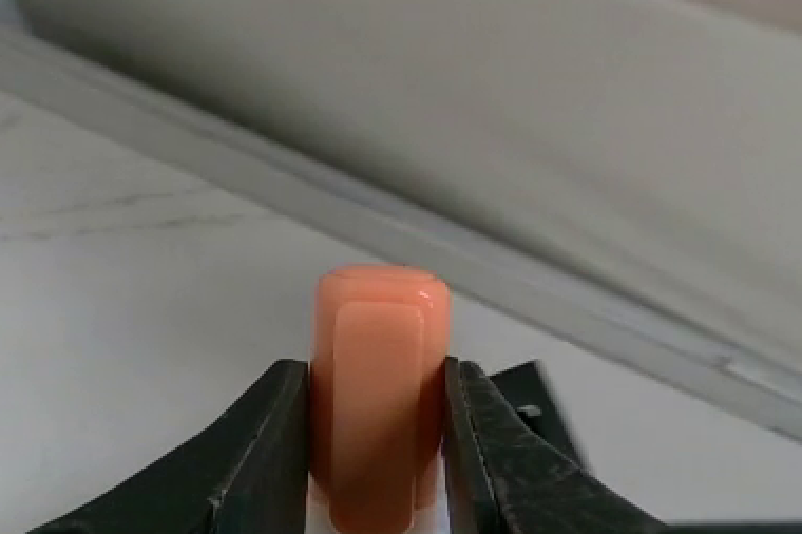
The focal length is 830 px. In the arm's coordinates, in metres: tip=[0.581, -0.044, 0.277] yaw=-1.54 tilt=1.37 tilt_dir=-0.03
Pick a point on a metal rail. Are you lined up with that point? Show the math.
Metal rail: at (110, 106)
Where the gripper would land if lowered straight down: (376, 376)
Error right in the picture ≈ -0.095 m
Error up in the picture ≈ 0.244 m
Picture right, in the arm's axes = (cos(yaw), sin(yaw)) = (cos(-1.54), sin(-1.54)) = (0.031, -1.000)
Picture up, in the arm's axes = (-sin(yaw), cos(yaw)) = (1.000, 0.031)
Move = error right × picture right + error up × picture up = -0.095 × (0.031, -1.000) + 0.244 × (1.000, 0.031) = (0.241, 0.103) m
New position = tip + move = (0.581, -0.044) + (0.241, 0.103) = (0.822, 0.059) m
Distance to move = √(0.241² + 0.103²) = 0.262 m
Lined up (within 0.02 m)? 0.262 ≥ 0.02, so no
